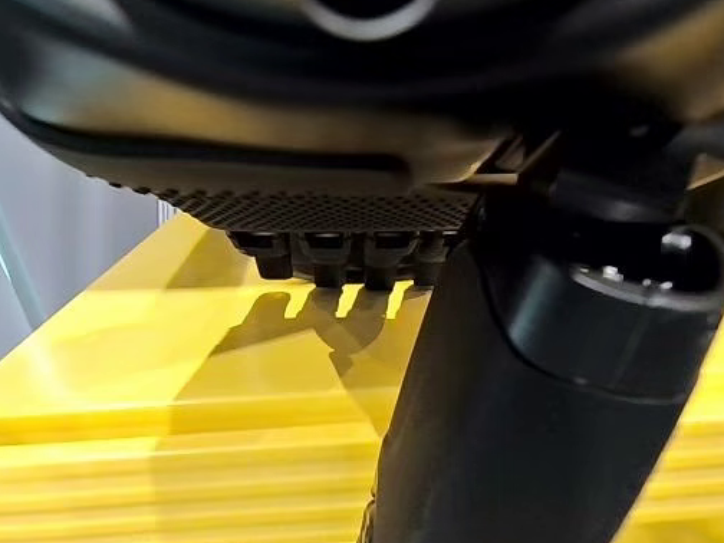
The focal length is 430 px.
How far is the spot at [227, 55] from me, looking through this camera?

roughly 0.048 m

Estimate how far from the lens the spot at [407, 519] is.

roughly 0.063 m

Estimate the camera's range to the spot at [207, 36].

roughly 0.047 m

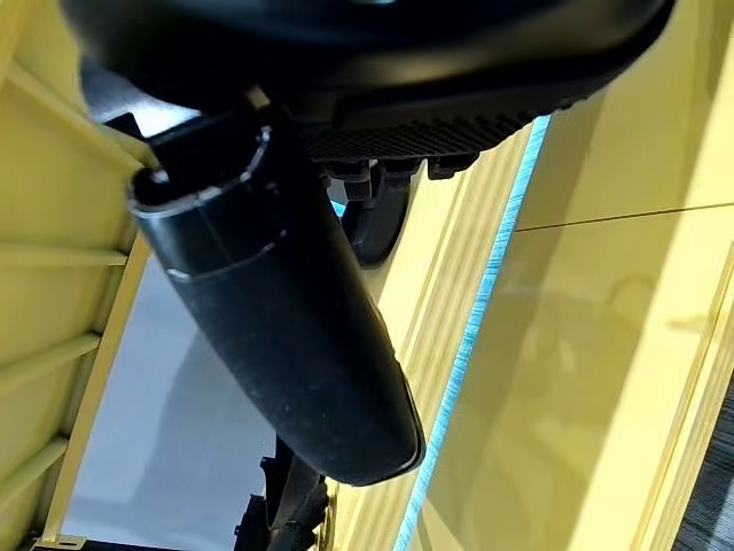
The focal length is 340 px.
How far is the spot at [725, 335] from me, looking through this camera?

roughly 0.358 m

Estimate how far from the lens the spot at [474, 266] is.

roughly 0.284 m

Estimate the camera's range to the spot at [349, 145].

roughly 0.068 m

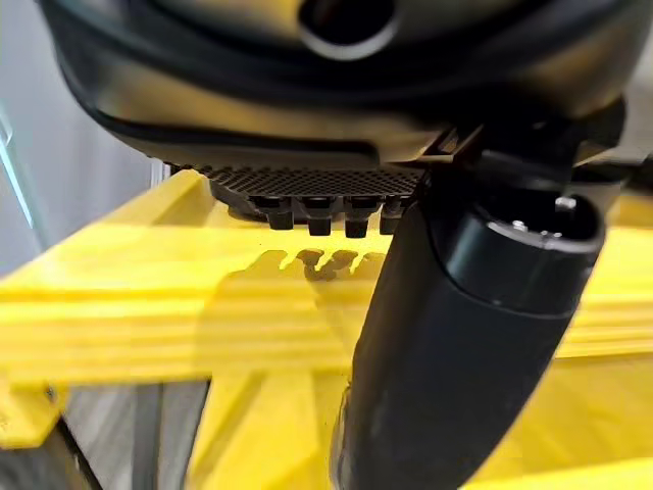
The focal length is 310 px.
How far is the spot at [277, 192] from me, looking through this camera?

roughly 0.090 m

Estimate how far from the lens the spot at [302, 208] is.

roughly 0.117 m

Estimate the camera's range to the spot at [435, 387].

roughly 0.061 m

